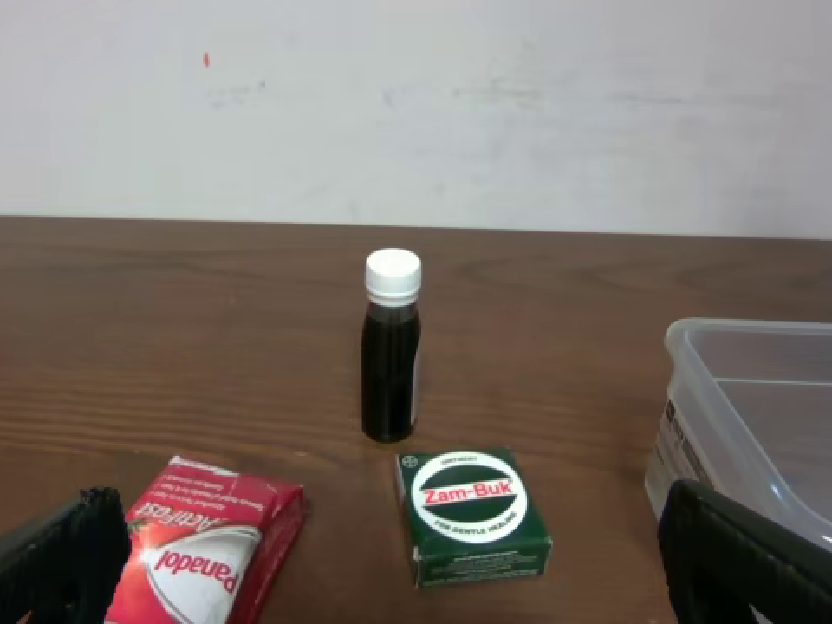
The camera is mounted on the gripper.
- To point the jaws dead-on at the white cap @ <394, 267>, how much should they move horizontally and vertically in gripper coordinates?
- Right: 8mm / down: 34mm
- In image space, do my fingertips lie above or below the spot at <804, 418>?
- Below
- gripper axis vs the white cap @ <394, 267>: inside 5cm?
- Yes
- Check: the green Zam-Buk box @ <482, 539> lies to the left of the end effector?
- No
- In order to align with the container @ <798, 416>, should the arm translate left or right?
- Right
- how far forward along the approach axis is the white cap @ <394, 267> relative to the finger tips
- Approx. 201mm
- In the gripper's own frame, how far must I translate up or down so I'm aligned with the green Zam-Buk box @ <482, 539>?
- Down: 134mm
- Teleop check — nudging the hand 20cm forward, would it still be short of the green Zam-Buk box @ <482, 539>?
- No
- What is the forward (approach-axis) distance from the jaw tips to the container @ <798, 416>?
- Approx. 173mm
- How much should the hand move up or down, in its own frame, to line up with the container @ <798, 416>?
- Down: 108mm
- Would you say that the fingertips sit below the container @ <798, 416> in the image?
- Yes
